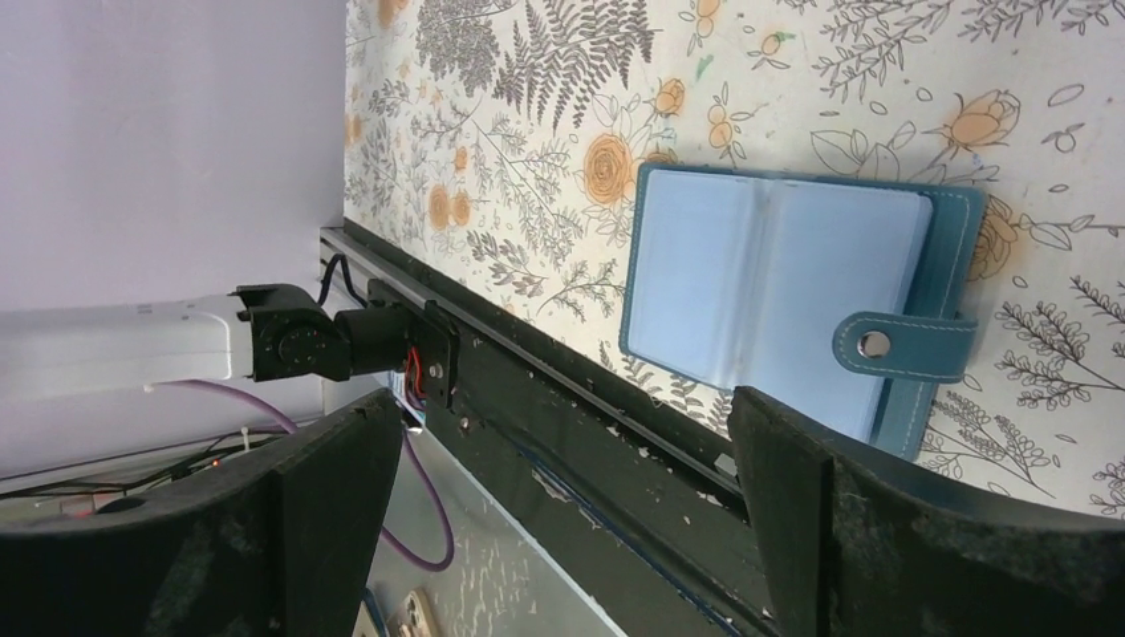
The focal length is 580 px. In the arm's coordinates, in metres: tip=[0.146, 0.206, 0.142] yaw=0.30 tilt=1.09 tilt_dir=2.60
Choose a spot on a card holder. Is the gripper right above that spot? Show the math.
Card holder: at (784, 279)
Going straight down, the gripper lands at: (817, 340)
Error right in the picture: about -0.016 m
Error up in the picture: about 0.024 m
Picture right, in the arm's axes = (cos(yaw), sin(yaw)) = (cos(0.30), sin(0.30)) = (0.955, 0.296)
Picture up, in the arm's axes = (-sin(yaw), cos(yaw)) = (-0.296, 0.955)
Move = error right * picture right + error up * picture up = -0.016 * (0.955, 0.296) + 0.024 * (-0.296, 0.955) = (-0.022, 0.018) m
Goal = tip + move = (0.146, 0.206) + (-0.022, 0.018) = (0.124, 0.224) m
Distance to move = sqrt((-0.022)^2 + 0.018^2) = 0.028 m
Lined up (within 0.02 m)? 0.028 >= 0.02, so no
